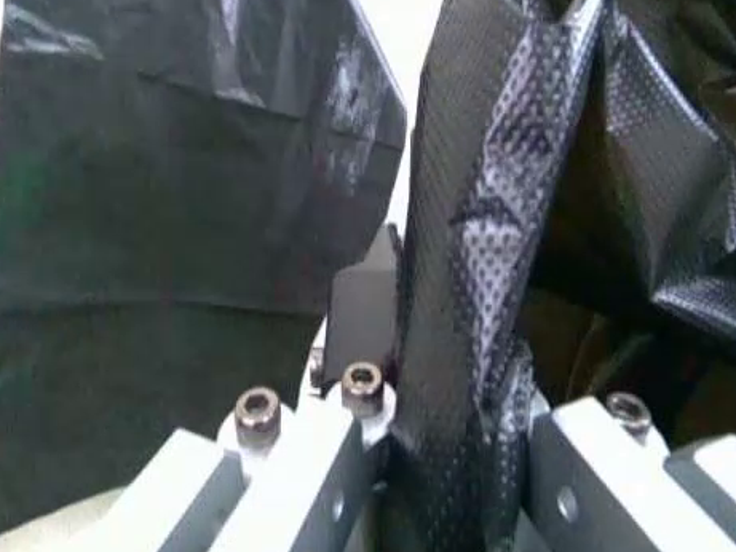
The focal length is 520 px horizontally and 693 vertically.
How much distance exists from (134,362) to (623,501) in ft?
1.163

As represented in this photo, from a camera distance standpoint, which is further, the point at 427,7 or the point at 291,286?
the point at 427,7

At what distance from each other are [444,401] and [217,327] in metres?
0.341

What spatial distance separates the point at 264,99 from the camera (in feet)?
1.252

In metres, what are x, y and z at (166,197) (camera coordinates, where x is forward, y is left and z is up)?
(0.348, 0.136, 0.040)

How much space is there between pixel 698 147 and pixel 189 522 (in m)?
0.099

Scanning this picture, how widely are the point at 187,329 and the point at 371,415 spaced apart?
1.040 feet

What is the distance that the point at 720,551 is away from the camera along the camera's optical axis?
0.061 meters

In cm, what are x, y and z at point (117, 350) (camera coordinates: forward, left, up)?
(35.0, 17.1, -3.8)

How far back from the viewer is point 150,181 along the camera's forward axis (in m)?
0.338

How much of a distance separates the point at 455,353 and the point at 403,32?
0.442m

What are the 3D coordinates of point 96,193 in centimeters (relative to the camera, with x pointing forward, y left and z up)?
(31.6, 16.8, 3.8)

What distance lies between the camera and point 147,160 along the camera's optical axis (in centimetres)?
33.4

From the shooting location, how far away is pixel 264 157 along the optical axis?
0.391 m

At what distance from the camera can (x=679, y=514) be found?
66 mm

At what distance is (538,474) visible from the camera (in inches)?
3.38

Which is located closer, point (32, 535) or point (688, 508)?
point (688, 508)

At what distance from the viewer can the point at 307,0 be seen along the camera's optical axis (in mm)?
392

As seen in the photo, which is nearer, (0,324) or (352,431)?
(352,431)

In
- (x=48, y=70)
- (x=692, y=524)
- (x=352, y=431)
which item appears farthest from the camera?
(x=48, y=70)

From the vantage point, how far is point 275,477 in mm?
74

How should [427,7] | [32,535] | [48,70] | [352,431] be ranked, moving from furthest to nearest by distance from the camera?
[427,7] > [32,535] > [48,70] > [352,431]
